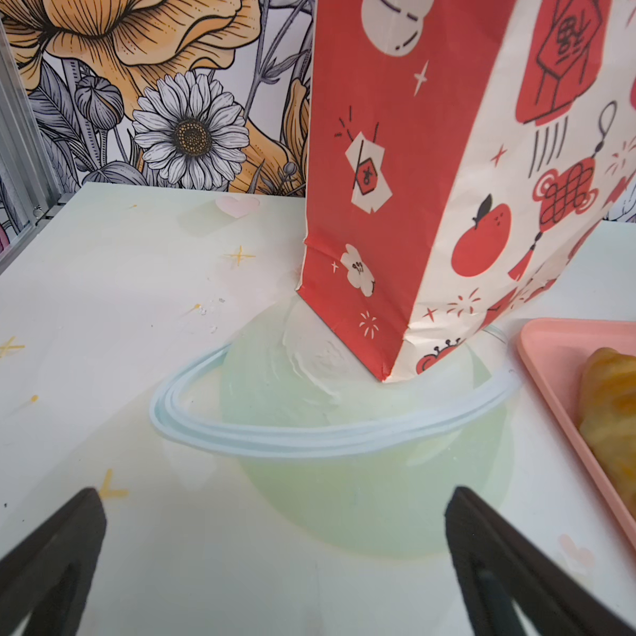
Which sideways direction is away from the pink tray near x=556, y=343 for the gripper, left or right?
A) right
B) left
B
Which sideways direction, as seen in the image, moves the gripper toward the paper bag near x=489, y=113?
A) right
B) left
A
If the pink tray near x=556, y=343 were pushed to the paper bag near x=489, y=113, would it move closer to the viewer or farther from the viewer?
A) farther
B) closer
B
Against the pink tray near x=556, y=343, is the paper bag near x=489, y=113 down or up in the picture?
A) up
B) down
A
